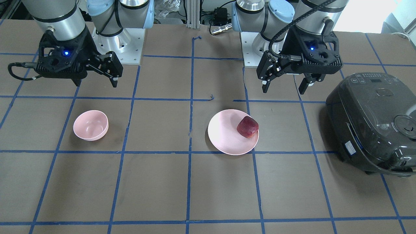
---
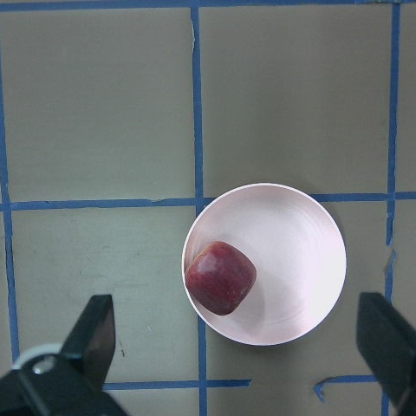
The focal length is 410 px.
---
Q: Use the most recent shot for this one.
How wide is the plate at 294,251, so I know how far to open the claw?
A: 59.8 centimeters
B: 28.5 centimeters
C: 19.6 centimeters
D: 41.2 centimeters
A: C
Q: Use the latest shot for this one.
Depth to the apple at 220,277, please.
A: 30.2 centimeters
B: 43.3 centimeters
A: B
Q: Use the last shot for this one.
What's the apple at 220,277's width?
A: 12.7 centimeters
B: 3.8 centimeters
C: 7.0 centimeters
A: C
